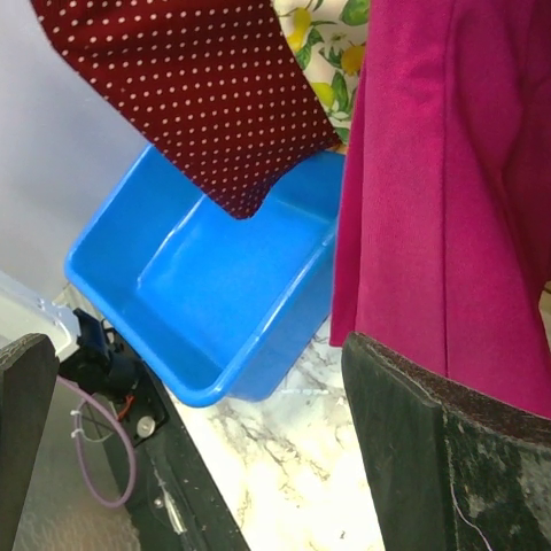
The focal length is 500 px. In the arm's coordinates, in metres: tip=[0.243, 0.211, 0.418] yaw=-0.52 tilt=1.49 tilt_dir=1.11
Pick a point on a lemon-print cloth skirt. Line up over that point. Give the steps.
Lemon-print cloth skirt: pixel (341, 39)
Going straight down, the gripper lands at: (461, 519)
Error right in the image ~ 0.055 m, after correcting for the viewing angle (in raw pixels, the point is left of the landing spot)
Error up in the image ~ 0.196 m
Image right, in the arm's axes = (cos(yaw), sin(yaw)) = (cos(-0.52), sin(-0.52)) = (0.868, -0.497)
Image up, in the arm's axes = (-sin(yaw), cos(yaw)) = (0.497, 0.868)
Move = error right * image right + error up * image up = 0.055 * (0.868, -0.497) + 0.196 * (0.497, 0.868) = (0.145, 0.143) m
New position = tip + move = (0.243, 0.211) + (0.145, 0.143) = (0.388, 0.354) m
Length of the move = sqrt(0.145**2 + 0.143**2) = 0.204 m
Lined up before moving (within 0.02 m)? 0.204 >= 0.02, so no
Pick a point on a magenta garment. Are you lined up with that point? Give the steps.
Magenta garment: pixel (499, 88)
Going straight down, the gripper lands at: (461, 519)
Error right in the image ~ 0.107 m
Error up in the image ~ 0.101 m
Image right, in the arm's axes = (cos(yaw), sin(yaw)) = (cos(-0.52), sin(-0.52)) = (0.868, -0.497)
Image up, in the arm's axes = (-sin(yaw), cos(yaw)) = (0.497, 0.868)
Move = error right * image right + error up * image up = 0.107 * (0.868, -0.497) + 0.101 * (0.497, 0.868) = (0.143, 0.034) m
New position = tip + move = (0.243, 0.211) + (0.143, 0.034) = (0.386, 0.245) m
Length of the move = sqrt(0.143**2 + 0.034**2) = 0.147 m
Lined up (within 0.02 m)? 0.147 >= 0.02, so no
